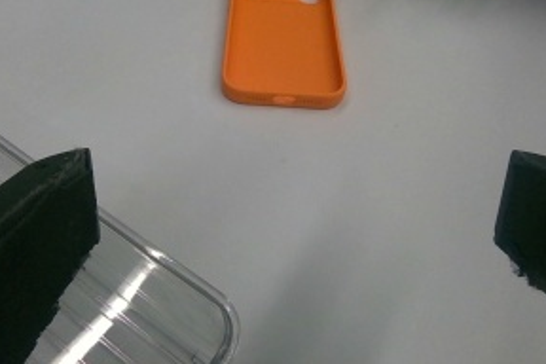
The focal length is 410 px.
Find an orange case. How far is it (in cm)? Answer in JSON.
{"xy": [285, 33], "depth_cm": 28.7}
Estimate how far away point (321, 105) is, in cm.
24.4
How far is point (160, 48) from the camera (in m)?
0.27
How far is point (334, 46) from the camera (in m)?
0.28
